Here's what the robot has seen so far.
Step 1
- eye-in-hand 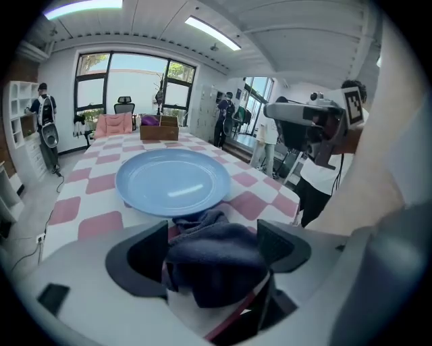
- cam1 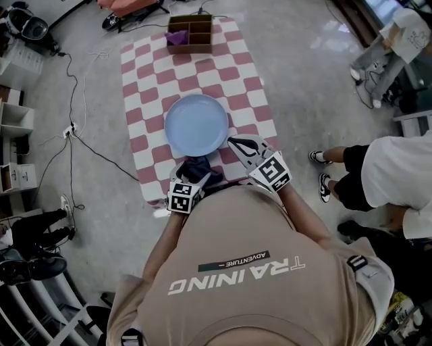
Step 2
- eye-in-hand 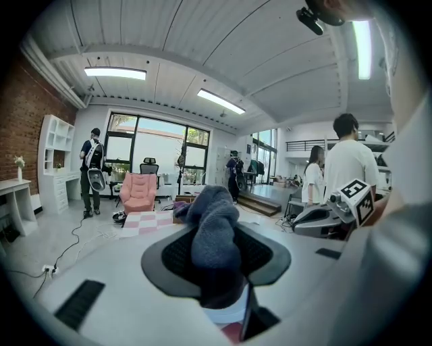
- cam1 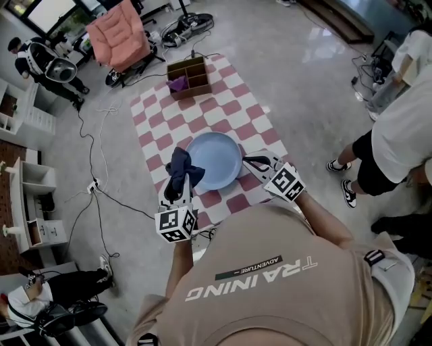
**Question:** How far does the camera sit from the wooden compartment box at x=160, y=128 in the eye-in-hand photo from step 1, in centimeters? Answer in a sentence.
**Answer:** In camera coordinates, the wooden compartment box at x=160, y=128 in the eye-in-hand photo from step 1 has a depth of 44.4 cm.

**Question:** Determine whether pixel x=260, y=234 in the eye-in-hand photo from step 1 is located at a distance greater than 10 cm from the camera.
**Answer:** No.

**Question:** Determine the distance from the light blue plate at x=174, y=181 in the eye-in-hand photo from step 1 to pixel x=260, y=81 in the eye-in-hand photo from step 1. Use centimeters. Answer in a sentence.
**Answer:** Going straight from the light blue plate at x=174, y=181 in the eye-in-hand photo from step 1 to pixel x=260, y=81 in the eye-in-hand photo from step 1 covers 646.7 cm.

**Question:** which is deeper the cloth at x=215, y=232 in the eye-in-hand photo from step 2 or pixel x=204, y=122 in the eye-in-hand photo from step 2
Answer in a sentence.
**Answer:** Comparing pixel x=204, y=122 in the eye-in-hand photo from step 2 and the cloth at x=215, y=232 in the eye-in-hand photo from step 2, the more distant object is pixel x=204, y=122 in the eye-in-hand photo from step 2.

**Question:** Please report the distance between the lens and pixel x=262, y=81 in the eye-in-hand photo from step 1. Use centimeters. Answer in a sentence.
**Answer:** The depth at pixel x=262, y=81 in the eye-in-hand photo from step 1 is 405.8 cm.

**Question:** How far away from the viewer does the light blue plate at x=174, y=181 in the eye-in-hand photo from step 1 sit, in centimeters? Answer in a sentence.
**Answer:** The light blue plate at x=174, y=181 in the eye-in-hand photo from step 1 is at a depth of 23.0 cm.

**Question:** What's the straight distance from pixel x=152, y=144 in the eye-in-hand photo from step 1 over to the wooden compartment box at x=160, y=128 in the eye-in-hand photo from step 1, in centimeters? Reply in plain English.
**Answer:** Straight-line distance, pixel x=152, y=144 in the eye-in-hand photo from step 1 to the wooden compartment box at x=160, y=128 in the eye-in-hand photo from step 1: 10.3 cm.

